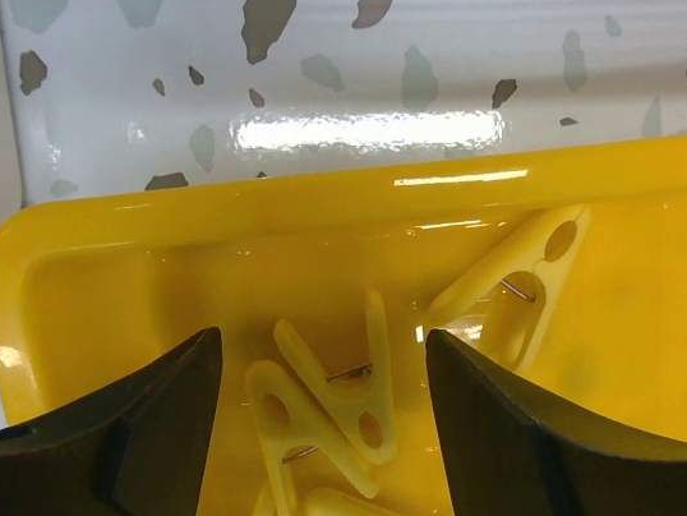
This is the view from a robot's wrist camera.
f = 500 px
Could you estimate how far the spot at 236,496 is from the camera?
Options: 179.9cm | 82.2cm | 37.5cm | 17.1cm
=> 17.1cm
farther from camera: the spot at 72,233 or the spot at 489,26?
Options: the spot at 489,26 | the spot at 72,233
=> the spot at 489,26
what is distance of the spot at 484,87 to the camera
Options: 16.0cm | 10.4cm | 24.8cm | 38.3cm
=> 16.0cm
